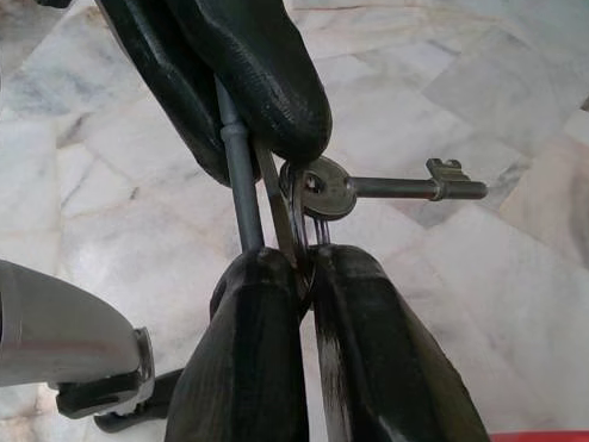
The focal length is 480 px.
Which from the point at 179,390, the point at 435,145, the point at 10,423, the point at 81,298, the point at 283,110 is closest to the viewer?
the point at 179,390

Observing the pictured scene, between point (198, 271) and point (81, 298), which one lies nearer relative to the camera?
point (81, 298)

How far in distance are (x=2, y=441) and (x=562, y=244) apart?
1.10 meters

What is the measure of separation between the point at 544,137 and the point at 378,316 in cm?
121.6

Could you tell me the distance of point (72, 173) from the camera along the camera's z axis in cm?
103.1

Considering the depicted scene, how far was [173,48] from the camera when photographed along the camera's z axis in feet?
0.32

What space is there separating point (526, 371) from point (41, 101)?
1186 millimetres

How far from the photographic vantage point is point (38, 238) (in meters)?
0.95

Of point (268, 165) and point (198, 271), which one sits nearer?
point (268, 165)

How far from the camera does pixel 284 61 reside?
0.10 meters

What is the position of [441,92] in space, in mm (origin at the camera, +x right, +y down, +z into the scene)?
(359, -314, 1192)

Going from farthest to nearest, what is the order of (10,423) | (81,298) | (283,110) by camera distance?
(10,423)
(81,298)
(283,110)

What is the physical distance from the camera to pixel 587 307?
918mm

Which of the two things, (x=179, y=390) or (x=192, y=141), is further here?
(x=192, y=141)

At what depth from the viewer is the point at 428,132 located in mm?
1120

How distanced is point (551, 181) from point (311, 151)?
1.11 metres

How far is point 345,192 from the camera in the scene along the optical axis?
114mm

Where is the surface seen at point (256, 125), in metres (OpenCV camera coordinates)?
(-0.008, -0.019, 0.097)

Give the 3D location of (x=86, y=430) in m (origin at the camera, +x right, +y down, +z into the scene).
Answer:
(-0.351, 0.353, 0.790)

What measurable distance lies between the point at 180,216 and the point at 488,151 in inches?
27.40

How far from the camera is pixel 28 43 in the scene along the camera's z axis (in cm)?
123.3

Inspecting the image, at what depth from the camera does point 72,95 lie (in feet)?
3.76

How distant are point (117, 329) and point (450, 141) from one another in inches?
34.82
